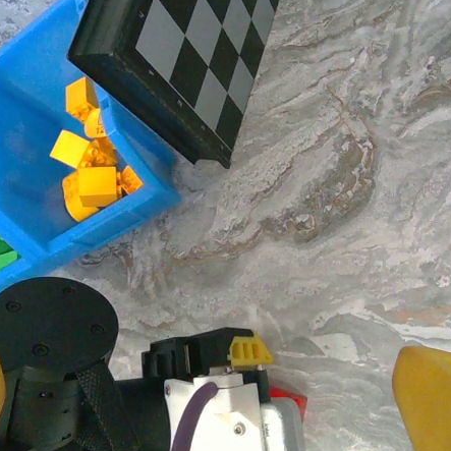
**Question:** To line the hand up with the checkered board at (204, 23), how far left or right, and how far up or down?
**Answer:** 7mm right and 78mm up.

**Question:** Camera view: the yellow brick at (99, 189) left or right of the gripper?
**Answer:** Left.

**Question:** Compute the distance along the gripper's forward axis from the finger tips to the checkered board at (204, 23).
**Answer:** Approx. 281mm.

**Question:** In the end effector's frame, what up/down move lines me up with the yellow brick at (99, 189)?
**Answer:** 76mm down.

